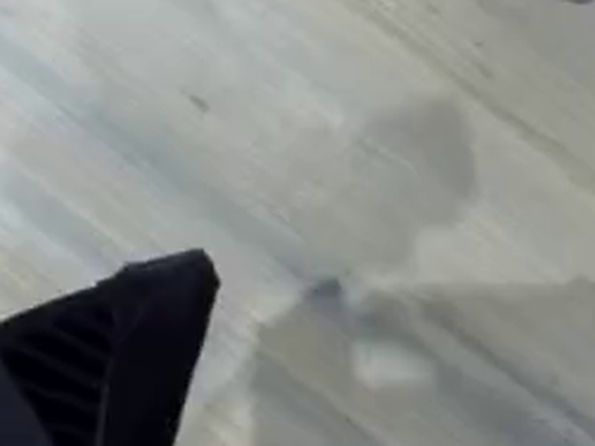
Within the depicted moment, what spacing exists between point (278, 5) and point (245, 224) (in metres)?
0.099

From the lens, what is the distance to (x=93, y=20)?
399 millimetres

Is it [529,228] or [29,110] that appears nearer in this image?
[529,228]

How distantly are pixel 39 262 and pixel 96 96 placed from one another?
7.7cm

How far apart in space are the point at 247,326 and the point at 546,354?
132 mm

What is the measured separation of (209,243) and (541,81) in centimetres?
16.4

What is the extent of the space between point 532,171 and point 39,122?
8.66 inches

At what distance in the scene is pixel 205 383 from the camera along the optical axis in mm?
389

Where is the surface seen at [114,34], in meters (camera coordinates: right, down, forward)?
(-0.080, -0.084, 0.398)

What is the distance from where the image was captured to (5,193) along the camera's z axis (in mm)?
401

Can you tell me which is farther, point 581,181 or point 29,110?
point 29,110

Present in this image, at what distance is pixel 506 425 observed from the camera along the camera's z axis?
374 millimetres

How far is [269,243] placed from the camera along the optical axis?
1.273 ft

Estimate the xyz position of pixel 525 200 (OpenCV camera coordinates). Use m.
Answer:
(0.101, -0.010, 0.377)

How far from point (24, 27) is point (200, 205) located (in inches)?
4.40

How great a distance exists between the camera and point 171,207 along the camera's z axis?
1.289 ft

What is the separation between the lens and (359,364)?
0.382 meters

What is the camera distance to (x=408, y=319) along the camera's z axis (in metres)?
0.380

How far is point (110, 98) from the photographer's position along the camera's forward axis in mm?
397

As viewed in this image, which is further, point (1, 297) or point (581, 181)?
point (1, 297)

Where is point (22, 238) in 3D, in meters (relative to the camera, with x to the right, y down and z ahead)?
(-0.119, 0.007, 0.399)
